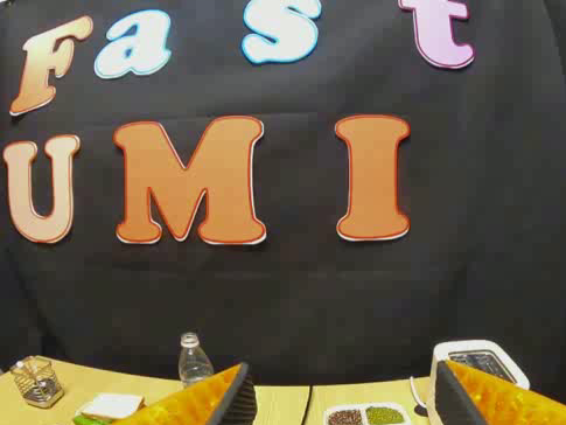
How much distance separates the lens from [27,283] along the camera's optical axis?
88.2 cm

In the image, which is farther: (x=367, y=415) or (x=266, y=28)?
(x=266, y=28)

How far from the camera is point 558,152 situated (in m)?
0.755

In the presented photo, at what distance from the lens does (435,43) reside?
0.796m

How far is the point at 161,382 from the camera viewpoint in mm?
775

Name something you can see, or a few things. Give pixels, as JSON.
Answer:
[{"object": "cable", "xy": [304, 418]}, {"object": "small wire basket", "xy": [36, 381]}]

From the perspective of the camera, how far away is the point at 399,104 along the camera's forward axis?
801 mm

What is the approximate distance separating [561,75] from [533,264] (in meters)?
0.608

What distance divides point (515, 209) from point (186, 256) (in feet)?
2.585

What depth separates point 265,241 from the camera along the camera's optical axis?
822 millimetres

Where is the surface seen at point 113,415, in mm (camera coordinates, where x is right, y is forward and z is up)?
(-343, 565, -435)

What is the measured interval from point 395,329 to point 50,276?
0.914m

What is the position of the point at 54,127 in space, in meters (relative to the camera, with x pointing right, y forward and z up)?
(-0.640, 0.864, 0.253)

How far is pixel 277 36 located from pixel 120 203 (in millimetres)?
591

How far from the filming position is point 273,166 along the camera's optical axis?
2.681 feet

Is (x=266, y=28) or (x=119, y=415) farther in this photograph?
(x=266, y=28)

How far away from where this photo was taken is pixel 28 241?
2.875 ft

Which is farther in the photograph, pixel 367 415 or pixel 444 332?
pixel 444 332
